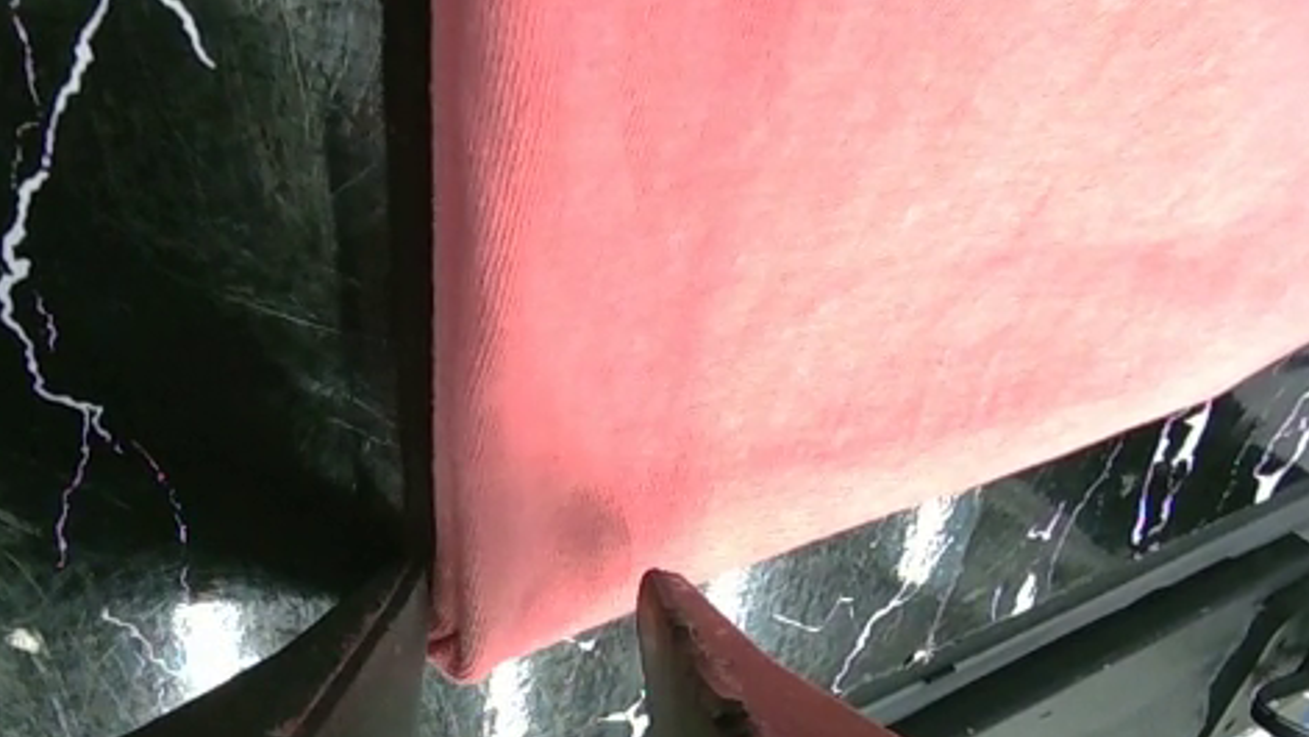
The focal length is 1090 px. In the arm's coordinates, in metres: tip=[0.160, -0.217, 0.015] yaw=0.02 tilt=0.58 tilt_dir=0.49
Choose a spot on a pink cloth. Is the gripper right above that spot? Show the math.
Pink cloth: pixel (904, 132)
Going straight down, the gripper lands at: (521, 601)
Error right in the picture: about 0.054 m
Error up in the picture: about 0.058 m
Picture right, in the arm's axes = (cos(yaw), sin(yaw)) = (cos(0.02), sin(0.02)) = (1.000, 0.020)
Picture up, in the arm's axes = (-sin(yaw), cos(yaw)) = (-0.020, 1.000)
Move = error right * picture right + error up * picture up = 0.054 * (1.000, 0.020) + 0.058 * (-0.020, 1.000) = (0.053, 0.059) m
New position = tip + move = (0.160, -0.217) + (0.053, 0.059) = (0.213, -0.158) m
Length of the move = sqrt(0.053^2 + 0.059^2) = 0.079 m
Lined up (within 0.02 m)? 0.079 >= 0.02, so no
